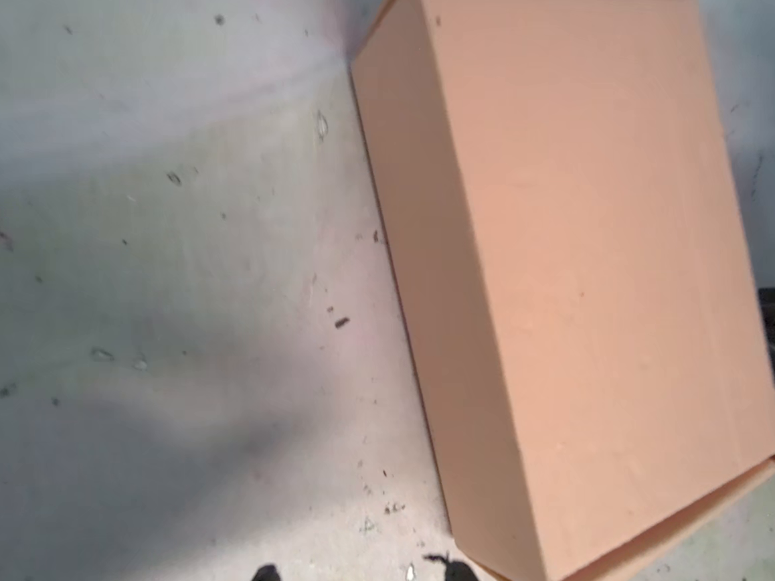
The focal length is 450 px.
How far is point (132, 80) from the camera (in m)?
0.12
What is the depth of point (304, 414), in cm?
13.5
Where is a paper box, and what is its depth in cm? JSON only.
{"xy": [569, 274], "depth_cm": 12.0}
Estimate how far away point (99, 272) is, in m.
0.12
